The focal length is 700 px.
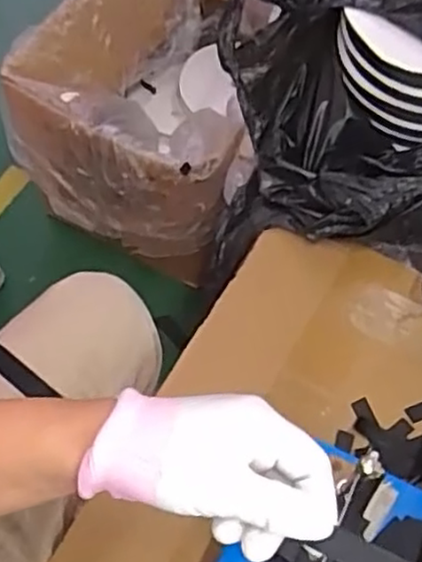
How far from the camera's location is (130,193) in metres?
1.02

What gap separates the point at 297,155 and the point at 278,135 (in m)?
0.03

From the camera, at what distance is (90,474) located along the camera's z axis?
32.5 cm

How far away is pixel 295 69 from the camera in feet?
2.59

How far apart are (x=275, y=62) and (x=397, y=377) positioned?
0.40 metres

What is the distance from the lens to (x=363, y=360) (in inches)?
25.23

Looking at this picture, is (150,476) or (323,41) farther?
(323,41)

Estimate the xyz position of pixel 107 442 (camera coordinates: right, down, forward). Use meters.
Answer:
(-0.048, 0.075, 0.321)

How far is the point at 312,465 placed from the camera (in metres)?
0.34

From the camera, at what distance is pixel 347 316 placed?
25.92 inches

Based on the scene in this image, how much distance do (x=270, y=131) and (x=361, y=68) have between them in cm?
11.1

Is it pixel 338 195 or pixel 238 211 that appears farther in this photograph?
pixel 238 211

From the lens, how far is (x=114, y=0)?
45.68 inches

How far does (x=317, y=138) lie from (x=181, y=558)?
17.71 inches

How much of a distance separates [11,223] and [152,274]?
290 mm

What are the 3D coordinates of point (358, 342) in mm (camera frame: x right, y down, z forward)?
(139, 59, 650)

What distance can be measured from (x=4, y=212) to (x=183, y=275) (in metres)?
0.36

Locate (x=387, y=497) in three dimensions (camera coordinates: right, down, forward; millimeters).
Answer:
(121, 148, 462)

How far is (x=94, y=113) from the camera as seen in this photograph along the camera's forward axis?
1.02 meters

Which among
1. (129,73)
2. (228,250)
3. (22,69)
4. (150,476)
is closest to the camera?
(150,476)

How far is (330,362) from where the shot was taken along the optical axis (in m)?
0.64

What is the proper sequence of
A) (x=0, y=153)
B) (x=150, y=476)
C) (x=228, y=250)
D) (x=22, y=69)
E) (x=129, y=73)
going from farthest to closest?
(x=0, y=153) > (x=129, y=73) > (x=22, y=69) > (x=228, y=250) > (x=150, y=476)

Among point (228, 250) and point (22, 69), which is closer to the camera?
point (228, 250)
